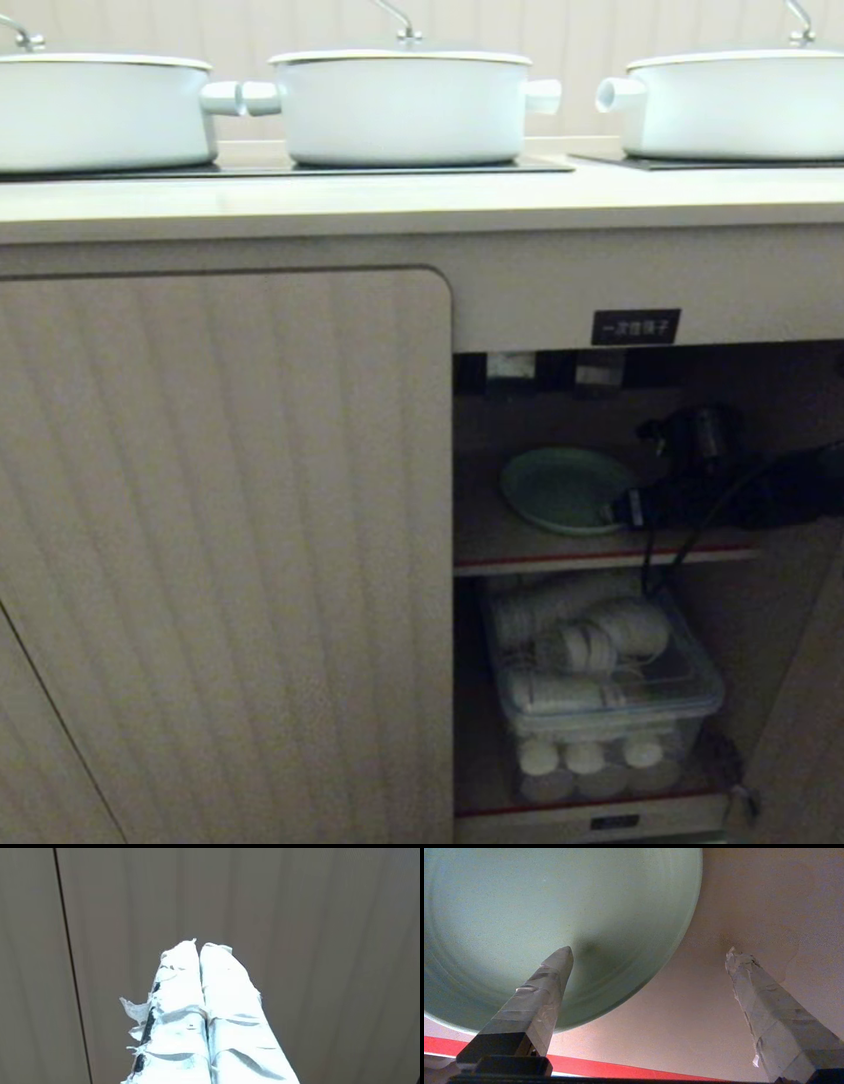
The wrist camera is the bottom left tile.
Input: Tell me the distance from the viewpoint to point (166, 859). A rough figure will do. Write numbers in words.
Output: Forty centimetres
Input: Who's closer to the camera, point (25, 1078) or point (407, 861)?
Output: Point (407, 861)
Input: Farther one, point (401, 1008) or point (194, 855)?
Output: Point (401, 1008)
Input: Estimate how far point (270, 938) lies from point (166, 859) in the physical scene. A rough figure will do. Write numbers in words.
Output: Thirteen centimetres
Input: What's the distance between point (194, 855) and point (25, 1078)? A rough figure will do. Write numbers in words.
Output: Thirty-two centimetres
